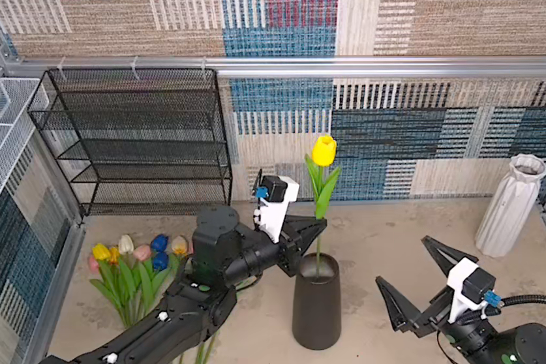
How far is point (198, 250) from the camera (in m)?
0.652
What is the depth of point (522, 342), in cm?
58.3
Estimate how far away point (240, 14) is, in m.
0.907
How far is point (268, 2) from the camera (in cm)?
89.4
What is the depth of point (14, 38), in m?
0.930
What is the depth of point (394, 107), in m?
1.090
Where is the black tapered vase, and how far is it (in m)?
(316, 307), 0.942 m
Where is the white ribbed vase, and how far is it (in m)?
(503, 222), 1.046 m
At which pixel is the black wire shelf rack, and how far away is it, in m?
(125, 141), 1.122 m
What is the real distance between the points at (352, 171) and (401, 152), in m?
0.126
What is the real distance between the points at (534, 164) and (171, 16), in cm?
75.7
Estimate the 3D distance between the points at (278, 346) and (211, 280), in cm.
34.7
